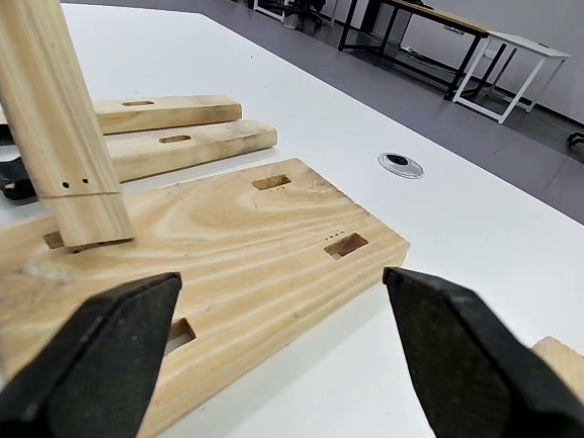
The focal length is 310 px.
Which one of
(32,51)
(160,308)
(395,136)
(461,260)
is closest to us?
(160,308)

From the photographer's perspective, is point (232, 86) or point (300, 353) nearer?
point (300, 353)

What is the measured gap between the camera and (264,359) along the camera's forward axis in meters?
0.164

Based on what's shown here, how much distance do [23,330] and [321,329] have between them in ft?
0.492

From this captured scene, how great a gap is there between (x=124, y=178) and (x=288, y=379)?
21.2 centimetres

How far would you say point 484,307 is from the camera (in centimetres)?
6.3

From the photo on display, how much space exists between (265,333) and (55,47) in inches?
6.55

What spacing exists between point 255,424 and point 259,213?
13.1 cm

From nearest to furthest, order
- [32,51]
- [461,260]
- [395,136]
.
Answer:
[32,51] < [461,260] < [395,136]

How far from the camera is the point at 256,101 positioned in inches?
18.11

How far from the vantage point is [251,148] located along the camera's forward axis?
1.133 feet

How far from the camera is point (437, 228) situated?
1.035 feet

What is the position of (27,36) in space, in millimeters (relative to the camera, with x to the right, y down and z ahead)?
(-115, -79, 138)

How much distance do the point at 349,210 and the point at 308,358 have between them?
0.397ft

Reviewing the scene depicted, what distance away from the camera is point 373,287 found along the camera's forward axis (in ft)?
0.723

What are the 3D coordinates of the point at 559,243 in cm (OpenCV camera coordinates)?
(30.0, 2.8, 34.3)

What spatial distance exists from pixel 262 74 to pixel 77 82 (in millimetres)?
434

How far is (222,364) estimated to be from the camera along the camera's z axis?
13.9 cm

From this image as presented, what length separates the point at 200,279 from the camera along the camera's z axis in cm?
16.8

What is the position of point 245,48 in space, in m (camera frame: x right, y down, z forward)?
(-0.092, -0.337, 0.639)

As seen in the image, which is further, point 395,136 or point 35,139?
point 395,136

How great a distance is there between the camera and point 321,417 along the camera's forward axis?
0.151 meters

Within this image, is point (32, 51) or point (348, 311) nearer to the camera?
point (32, 51)
